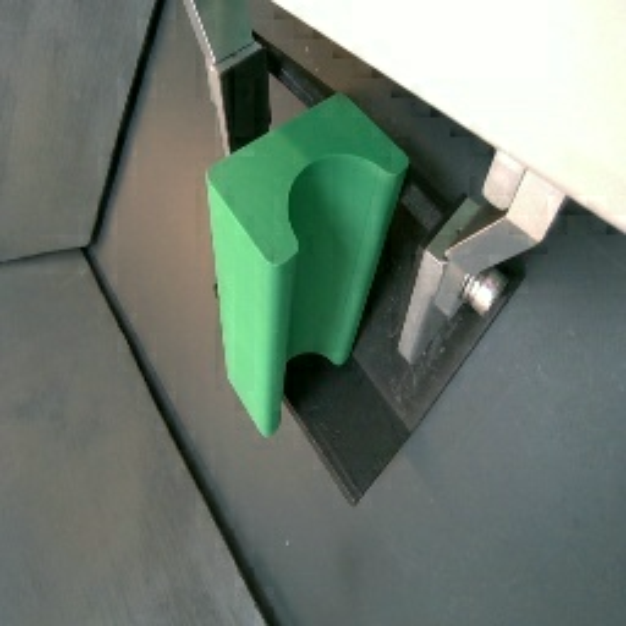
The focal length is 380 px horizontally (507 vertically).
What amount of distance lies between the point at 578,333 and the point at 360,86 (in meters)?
0.14

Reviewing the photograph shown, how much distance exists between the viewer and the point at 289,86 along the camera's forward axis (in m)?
0.16

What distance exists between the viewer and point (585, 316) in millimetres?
155

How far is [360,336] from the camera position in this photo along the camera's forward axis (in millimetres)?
205

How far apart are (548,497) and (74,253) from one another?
40.9cm

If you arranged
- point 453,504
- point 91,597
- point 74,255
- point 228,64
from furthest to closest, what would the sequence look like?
1. point 74,255
2. point 91,597
3. point 453,504
4. point 228,64

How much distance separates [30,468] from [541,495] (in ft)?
1.14

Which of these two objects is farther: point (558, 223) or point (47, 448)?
point (47, 448)

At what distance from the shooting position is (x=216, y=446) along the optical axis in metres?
0.28

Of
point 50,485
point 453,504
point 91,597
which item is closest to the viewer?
point 453,504

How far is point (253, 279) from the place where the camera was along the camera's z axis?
0.12 meters

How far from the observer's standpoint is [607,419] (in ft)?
0.50

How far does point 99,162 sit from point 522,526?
363 mm

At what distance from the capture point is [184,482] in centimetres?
28.8

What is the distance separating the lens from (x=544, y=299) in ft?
0.54

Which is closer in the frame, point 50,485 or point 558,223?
point 558,223

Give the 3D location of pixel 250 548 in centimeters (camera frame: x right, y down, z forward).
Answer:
(-4.0, 12.7, 27.2)

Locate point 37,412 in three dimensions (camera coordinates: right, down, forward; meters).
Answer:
(-0.222, 0.062, 0.313)

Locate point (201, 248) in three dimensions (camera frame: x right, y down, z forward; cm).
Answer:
(-7.7, -3.6, 28.2)

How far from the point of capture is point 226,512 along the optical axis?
284 millimetres

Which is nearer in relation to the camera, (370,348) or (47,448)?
(370,348)

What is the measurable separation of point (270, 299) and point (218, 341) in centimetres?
17.4

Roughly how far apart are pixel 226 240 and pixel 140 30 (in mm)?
246
